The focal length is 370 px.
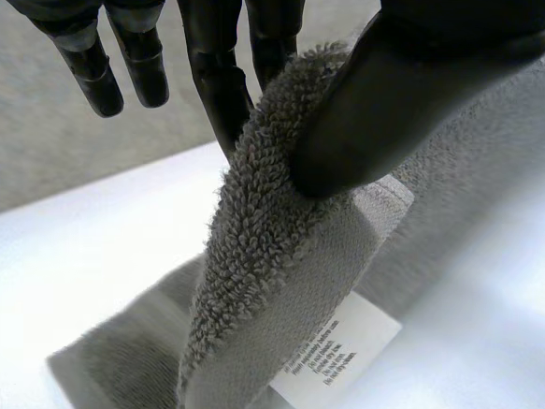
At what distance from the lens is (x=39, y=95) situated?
0.613 meters

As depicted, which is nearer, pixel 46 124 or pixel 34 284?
pixel 34 284

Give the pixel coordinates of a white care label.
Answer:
(337,355)

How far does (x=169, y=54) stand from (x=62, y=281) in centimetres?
48.1

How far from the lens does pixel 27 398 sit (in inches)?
10.50

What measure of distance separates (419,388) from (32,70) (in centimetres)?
70.0

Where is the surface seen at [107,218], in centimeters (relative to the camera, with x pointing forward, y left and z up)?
(53.4, 24.3, -2.1)

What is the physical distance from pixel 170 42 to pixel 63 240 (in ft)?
1.377

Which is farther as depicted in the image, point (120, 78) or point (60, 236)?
point (120, 78)

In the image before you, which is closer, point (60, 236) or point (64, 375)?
point (64, 375)

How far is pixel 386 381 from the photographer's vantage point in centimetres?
23.4

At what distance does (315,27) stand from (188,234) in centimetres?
62.0

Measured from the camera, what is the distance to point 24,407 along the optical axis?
26.0 cm

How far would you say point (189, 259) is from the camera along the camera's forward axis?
0.400 m

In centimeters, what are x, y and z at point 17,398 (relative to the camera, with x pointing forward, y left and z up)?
(26.8, 19.3, -14.7)

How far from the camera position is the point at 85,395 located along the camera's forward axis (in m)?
0.257

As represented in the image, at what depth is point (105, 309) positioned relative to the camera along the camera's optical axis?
345mm

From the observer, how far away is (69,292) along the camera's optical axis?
0.378 meters
